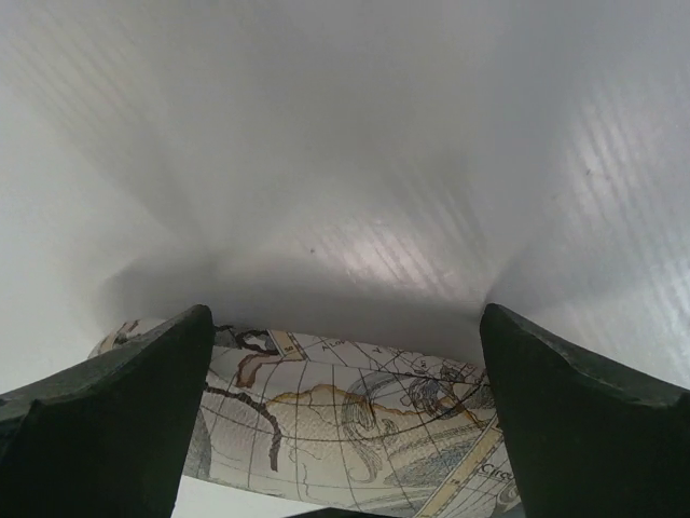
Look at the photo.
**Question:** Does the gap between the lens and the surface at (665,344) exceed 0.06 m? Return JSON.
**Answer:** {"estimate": true}

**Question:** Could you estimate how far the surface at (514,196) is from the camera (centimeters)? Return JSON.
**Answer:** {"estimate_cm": 12.6}

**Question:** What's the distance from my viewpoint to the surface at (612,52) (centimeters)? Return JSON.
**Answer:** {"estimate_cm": 10.3}

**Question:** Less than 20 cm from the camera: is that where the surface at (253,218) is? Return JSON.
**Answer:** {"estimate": true}

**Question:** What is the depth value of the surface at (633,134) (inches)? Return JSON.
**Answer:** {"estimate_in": 4.4}

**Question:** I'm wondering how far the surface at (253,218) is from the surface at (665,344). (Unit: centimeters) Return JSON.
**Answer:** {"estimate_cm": 13.5}

